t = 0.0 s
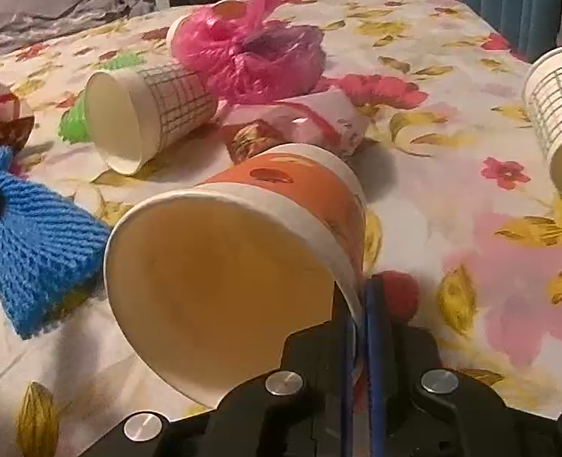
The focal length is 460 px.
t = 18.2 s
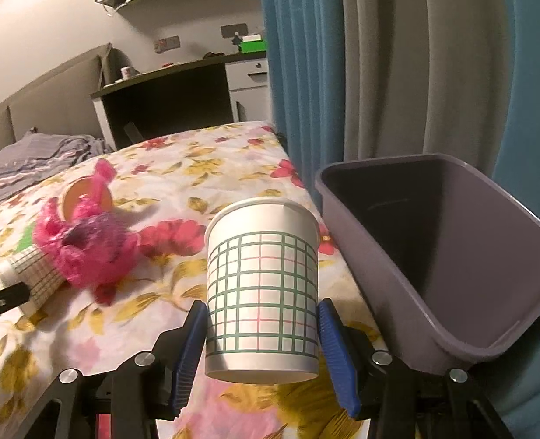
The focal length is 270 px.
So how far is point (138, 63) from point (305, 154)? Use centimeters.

roughly 145 cm

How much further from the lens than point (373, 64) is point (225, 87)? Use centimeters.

Just about 92 cm.

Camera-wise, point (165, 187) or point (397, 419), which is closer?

Point (397, 419) is nearer.

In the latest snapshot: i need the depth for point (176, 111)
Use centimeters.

Approximately 143 cm.

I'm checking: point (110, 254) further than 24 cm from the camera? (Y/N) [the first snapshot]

N

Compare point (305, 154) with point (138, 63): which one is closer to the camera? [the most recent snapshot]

Looks like point (305, 154).

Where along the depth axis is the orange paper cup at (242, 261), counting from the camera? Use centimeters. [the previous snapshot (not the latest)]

It's about 16 cm away.

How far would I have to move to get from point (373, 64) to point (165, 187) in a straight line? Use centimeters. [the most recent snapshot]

Around 36 cm.

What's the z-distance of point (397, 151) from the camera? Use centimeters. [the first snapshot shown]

Maybe 27 cm.

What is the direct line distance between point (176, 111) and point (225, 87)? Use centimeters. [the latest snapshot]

About 36 cm, straight-line.

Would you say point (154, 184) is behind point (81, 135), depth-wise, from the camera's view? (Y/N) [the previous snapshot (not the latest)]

N

